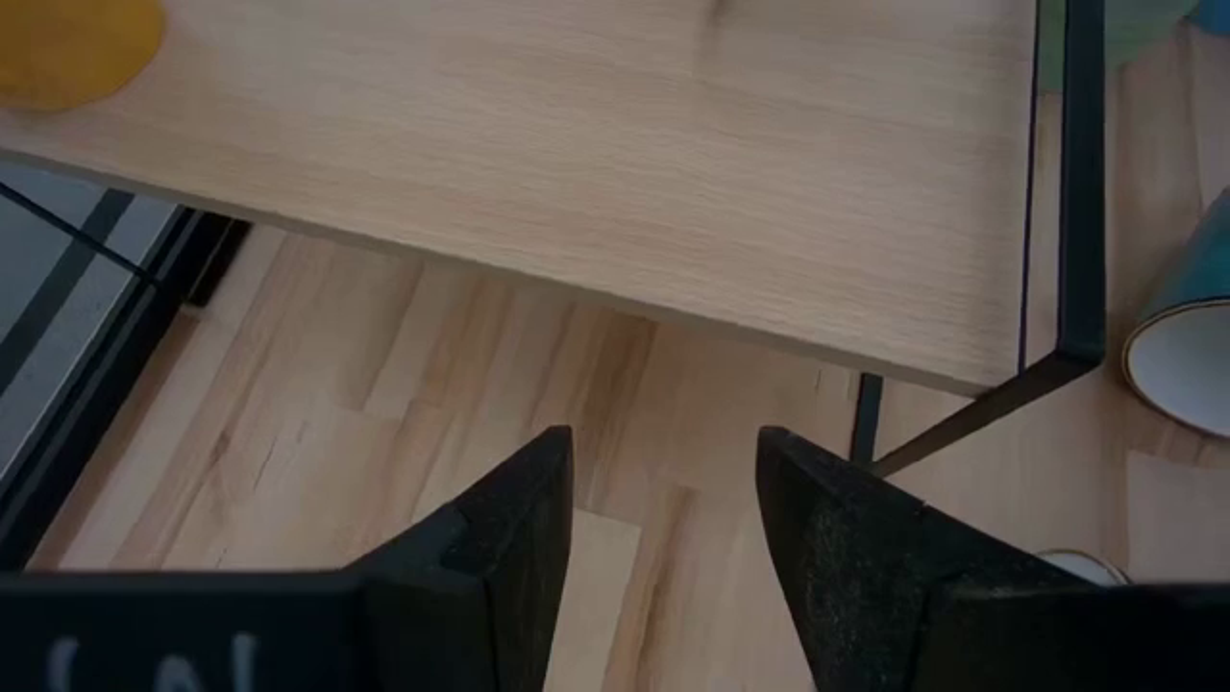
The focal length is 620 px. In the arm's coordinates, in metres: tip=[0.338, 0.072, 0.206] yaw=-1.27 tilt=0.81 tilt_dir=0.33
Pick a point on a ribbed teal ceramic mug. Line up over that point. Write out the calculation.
Ribbed teal ceramic mug: at (1177, 348)
Going straight down, the gripper lands at: (658, 588)
Error right in the picture ≈ 0.259 m
Error up in the picture ≈ 0.104 m
Picture right, in the arm's axes = (cos(yaw), sin(yaw)) = (cos(-1.27), sin(-1.27)) = (0.296, -0.955)
Picture up, in the arm's axes = (-sin(yaw), cos(yaw)) = (0.955, 0.296)
Move = error right × picture right + error up × picture up = 0.259 × (0.296, -0.955) + 0.104 × (0.955, 0.296) = (0.176, -0.217) m
New position = tip + move = (0.338, 0.072) + (0.176, -0.217) = (0.514, -0.145) m
Distance to move = √(0.176² + (-0.217)²) = 0.279 m
Lined up already (within 0.02 m)? 0.279 ≥ 0.02, so no
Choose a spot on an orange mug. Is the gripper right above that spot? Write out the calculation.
Orange mug: at (79, 45)
Going straight down, the gripper lands at: (658, 588)
Error right in the picture ≈ -0.203 m
Error up in the picture ≈ 0.163 m
Picture right, in the arm's axes = (cos(yaw), sin(yaw)) = (cos(-1.27), sin(-1.27)) = (0.296, -0.955)
Picture up, in the arm's axes = (-sin(yaw), cos(yaw)) = (0.955, 0.296)
Move = error right × picture right + error up × picture up = -0.203 × (0.296, -0.955) + 0.163 × (0.955, 0.296) = (0.096, 0.242) m
New position = tip + move = (0.338, 0.072) + (0.096, 0.242) = (0.434, 0.314) m
Distance to move = √(0.096² + 0.242²) = 0.260 m
Lined up (within 0.02 m)? 0.260 ≥ 0.02, so no
